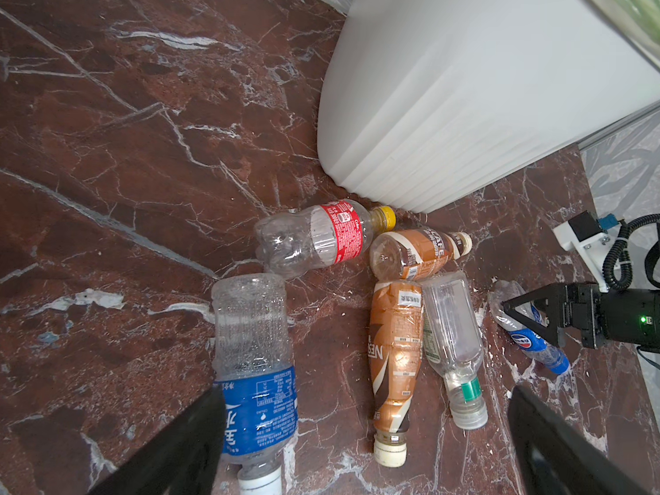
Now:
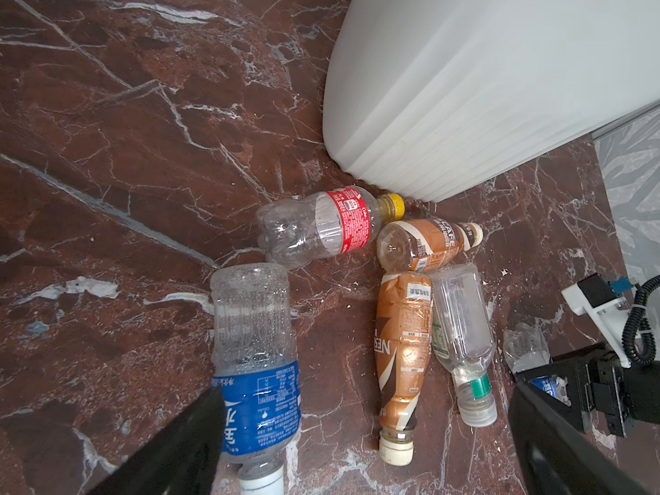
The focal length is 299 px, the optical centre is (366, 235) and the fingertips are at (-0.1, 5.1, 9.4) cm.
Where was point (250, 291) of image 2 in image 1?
[249, 300]
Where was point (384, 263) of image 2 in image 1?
[377, 272]
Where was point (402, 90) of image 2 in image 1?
[390, 111]
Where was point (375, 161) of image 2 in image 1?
[367, 175]
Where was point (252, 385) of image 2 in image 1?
[251, 388]
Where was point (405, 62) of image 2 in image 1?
[391, 86]
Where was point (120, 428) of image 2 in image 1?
[125, 433]
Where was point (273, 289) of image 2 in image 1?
[271, 298]
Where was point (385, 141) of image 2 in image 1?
[376, 156]
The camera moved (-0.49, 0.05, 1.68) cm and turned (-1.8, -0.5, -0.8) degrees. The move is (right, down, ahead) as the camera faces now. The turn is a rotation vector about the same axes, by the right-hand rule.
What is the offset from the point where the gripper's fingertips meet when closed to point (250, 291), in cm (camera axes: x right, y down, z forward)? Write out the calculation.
In image 1: (249, 300)
Lens distortion: small
Without the rotation = (249, 300) rotated by (1.8, 0.5, 0.8) degrees = (252, 288)
Parallax in y = 288 - 291 = -3 px, too small to triangulate
Depth ≈ 22.6 cm
Right of the camera ≈ -8.8 cm
Down from the camera ≈ 4.0 cm
Offset = (right, down, depth) - fingertips = (-8.8, 4.0, 22.6) - (-0.1, 5.1, 9.4) = (-8.7, -1.1, 13.2) cm
Between the fingers? no
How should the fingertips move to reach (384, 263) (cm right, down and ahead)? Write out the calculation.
In image 1: (377, 272)
Lens distortion: small
Without the rotation = (377, 272) rotated by (1.8, 0.5, 0.8) degrees = (379, 263)
Parallax in x = 379 - 384 = -5 px, too small to triangulate
Depth ≈ 33.6 cm
Right of the camera = (x - centre x) · depth / focal length = (384 - 366) · 33.6 / 299 = 2.0 cm
Down from the camera = (y - centre y) · depth / focal length = (263 - 235) · 33.6 / 299 = 3.1 cm
Offset = (right, down, depth) - fingertips = (2.0, 3.1, 33.6) - (-0.1, 5.1, 9.4) = (2.1, -2.0, 24.2) cm
Between the fingers? no
